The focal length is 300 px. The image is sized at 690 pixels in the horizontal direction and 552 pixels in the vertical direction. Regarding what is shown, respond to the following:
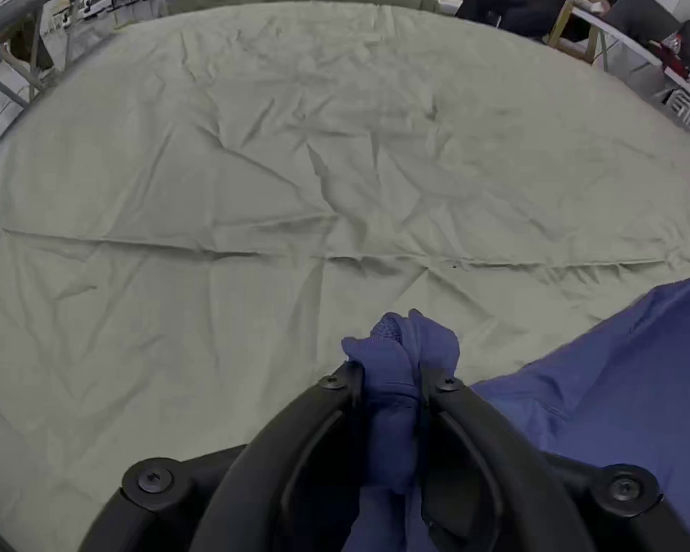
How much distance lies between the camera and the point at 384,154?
24.3cm

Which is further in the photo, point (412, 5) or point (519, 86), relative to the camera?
point (412, 5)

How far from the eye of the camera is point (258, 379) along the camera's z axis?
0.523ft

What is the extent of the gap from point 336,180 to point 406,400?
17.8 cm

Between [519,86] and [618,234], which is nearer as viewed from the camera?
[618,234]

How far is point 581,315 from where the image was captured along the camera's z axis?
178 mm

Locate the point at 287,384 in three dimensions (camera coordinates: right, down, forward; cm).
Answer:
(-3.3, 6.0, 15.9)

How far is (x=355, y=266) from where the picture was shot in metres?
0.193

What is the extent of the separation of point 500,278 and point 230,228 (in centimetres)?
19.4

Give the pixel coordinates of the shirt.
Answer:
[395,381]

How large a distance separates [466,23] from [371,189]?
26.70 inches

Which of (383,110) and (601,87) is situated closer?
(383,110)

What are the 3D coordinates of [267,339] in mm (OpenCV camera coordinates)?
(-45, 37, 170)

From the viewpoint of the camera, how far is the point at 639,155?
300mm

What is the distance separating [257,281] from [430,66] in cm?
38.4

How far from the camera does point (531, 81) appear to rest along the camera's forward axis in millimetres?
368

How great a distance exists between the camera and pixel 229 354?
0.164m

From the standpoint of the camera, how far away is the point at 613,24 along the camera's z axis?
1.548ft
